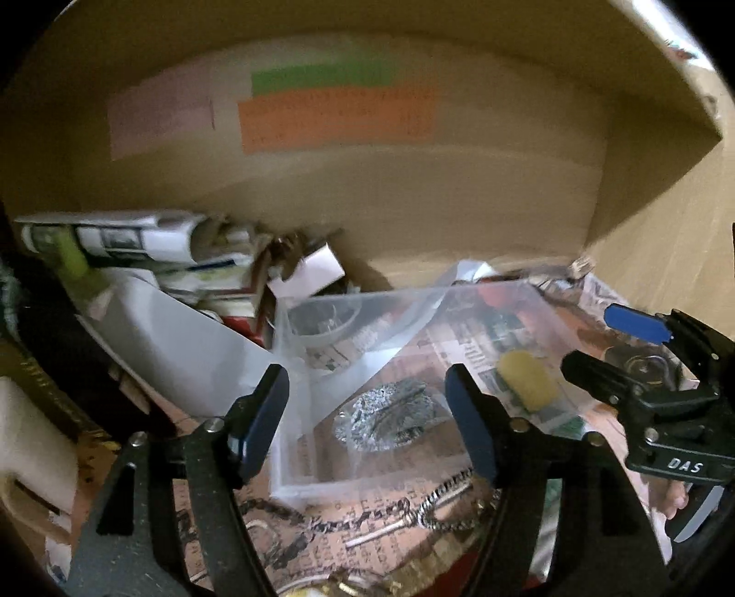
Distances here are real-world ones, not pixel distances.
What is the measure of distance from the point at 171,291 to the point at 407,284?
0.29 meters

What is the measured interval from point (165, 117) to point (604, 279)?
662 mm

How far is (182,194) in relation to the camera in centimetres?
25.8

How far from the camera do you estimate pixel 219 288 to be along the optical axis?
20.2 cm

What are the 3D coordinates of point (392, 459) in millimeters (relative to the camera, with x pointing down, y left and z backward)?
(131, -20, -200)

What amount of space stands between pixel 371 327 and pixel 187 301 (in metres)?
0.18

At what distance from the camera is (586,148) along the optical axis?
0.934ft

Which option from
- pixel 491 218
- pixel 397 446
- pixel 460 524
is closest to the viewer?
pixel 460 524

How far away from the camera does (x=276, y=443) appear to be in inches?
5.40

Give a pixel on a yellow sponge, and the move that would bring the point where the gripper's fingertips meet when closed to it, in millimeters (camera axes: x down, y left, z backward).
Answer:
(526, 379), offset (45, -153, -101)

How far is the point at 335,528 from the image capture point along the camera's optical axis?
152 mm

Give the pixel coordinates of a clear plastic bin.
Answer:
[294, 487]

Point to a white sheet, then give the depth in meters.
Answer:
[184,349], 0.196 meters

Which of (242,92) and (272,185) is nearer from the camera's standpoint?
(242,92)

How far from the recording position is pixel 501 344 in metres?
0.30

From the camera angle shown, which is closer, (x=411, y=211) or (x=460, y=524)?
(x=460, y=524)

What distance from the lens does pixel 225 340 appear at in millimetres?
226

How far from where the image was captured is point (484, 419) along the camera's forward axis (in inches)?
2.91

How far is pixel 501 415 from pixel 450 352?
226mm

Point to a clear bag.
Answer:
(391, 416)

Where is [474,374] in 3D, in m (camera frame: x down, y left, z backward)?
(0.081, -0.110, -0.269)
